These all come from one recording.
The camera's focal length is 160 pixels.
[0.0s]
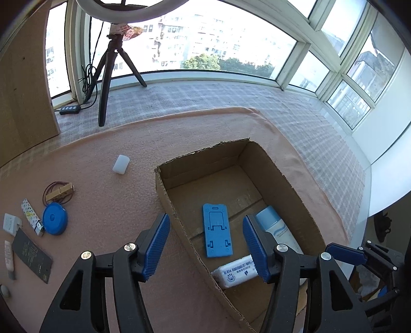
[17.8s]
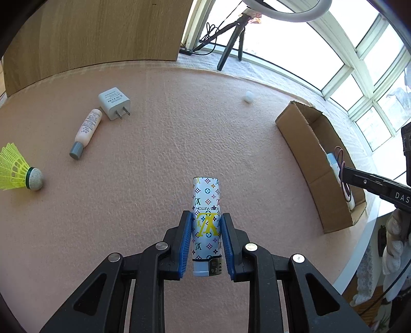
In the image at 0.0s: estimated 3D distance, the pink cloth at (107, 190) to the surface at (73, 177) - 7.5 centimetres
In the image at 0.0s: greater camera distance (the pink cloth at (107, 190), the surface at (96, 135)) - The surface at (96, 135)
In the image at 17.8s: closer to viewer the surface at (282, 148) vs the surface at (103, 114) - The surface at (103, 114)
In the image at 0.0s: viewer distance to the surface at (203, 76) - 47.4 centimetres
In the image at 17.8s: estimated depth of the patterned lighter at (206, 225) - 11.5 centimetres
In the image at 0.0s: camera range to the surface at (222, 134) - 33.6 centimetres
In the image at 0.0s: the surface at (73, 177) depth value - 19.6 centimetres
